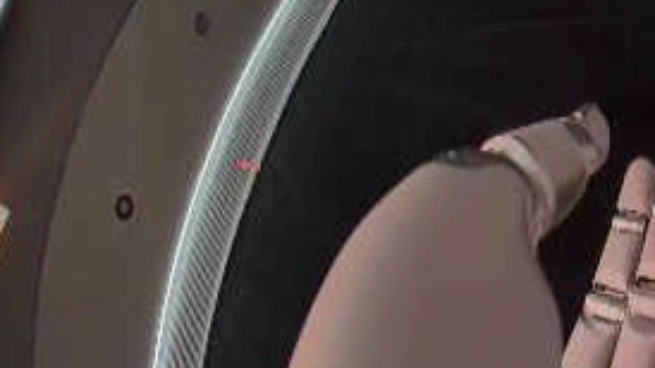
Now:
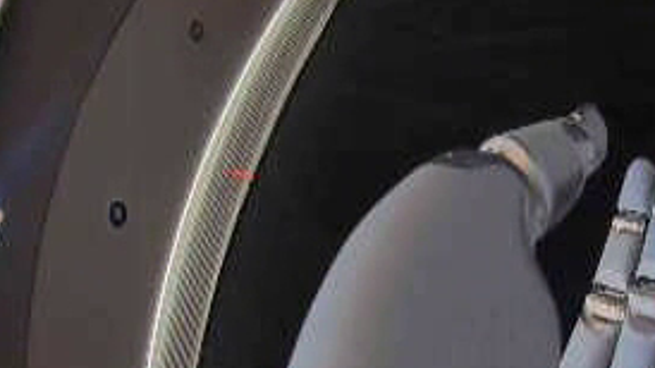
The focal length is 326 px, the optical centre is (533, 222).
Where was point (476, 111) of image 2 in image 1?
[480, 105]
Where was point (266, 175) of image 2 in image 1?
[270, 168]
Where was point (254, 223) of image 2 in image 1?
[258, 216]
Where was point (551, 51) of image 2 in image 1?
[557, 43]
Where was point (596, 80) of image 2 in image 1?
[601, 74]
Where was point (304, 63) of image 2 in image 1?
[308, 55]
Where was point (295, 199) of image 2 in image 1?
[299, 192]
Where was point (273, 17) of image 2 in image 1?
[277, 10]
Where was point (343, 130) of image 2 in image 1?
[347, 122]
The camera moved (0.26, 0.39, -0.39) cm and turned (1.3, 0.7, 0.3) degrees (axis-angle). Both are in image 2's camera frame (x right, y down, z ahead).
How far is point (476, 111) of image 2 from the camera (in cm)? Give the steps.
Match in image 1: (480, 105)
Lens distortion: too large to triangulate
Depth: about 73.6 cm
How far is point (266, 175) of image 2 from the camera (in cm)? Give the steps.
Match in image 1: (270, 168)
Lens distortion: too large to triangulate
Depth: about 83.4 cm
